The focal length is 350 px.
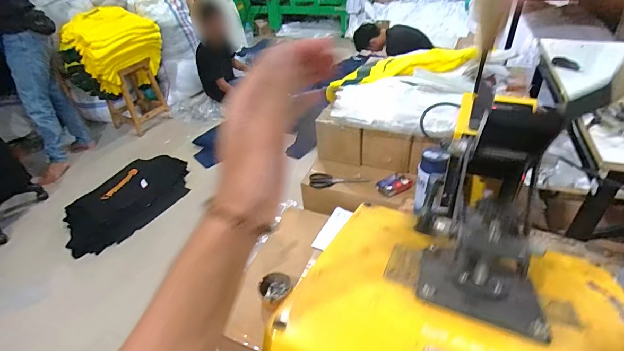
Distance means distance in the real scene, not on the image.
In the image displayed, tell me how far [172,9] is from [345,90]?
1.751 meters

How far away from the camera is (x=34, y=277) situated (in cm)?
162.3

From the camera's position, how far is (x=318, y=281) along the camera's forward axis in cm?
38.9

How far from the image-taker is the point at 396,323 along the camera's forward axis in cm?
34.5

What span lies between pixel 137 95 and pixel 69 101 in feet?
1.205

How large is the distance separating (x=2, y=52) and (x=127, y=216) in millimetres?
933

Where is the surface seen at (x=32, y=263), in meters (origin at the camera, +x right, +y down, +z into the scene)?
(-1.364, 0.428, 1.687)

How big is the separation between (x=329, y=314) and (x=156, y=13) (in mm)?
2372

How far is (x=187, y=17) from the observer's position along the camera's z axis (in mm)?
2372

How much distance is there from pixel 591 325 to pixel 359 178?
2.596 feet

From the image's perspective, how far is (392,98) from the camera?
3.356 feet

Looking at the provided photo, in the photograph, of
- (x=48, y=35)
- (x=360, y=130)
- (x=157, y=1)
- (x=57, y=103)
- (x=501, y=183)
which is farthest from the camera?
(x=157, y=1)

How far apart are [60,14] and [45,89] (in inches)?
15.86

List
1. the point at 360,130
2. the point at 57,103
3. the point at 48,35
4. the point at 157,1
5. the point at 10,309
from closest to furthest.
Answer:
the point at 360,130 → the point at 10,309 → the point at 48,35 → the point at 57,103 → the point at 157,1

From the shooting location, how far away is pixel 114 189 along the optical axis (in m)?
1.912

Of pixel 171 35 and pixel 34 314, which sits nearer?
pixel 34 314

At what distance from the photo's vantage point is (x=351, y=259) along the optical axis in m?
0.451

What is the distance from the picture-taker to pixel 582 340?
356 millimetres

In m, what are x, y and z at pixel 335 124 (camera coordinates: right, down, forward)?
(0.070, -0.151, 1.023)

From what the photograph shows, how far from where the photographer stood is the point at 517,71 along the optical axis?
1.199m

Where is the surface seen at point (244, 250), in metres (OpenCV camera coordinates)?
(-0.051, 0.056, 0.260)

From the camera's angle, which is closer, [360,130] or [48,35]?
[360,130]
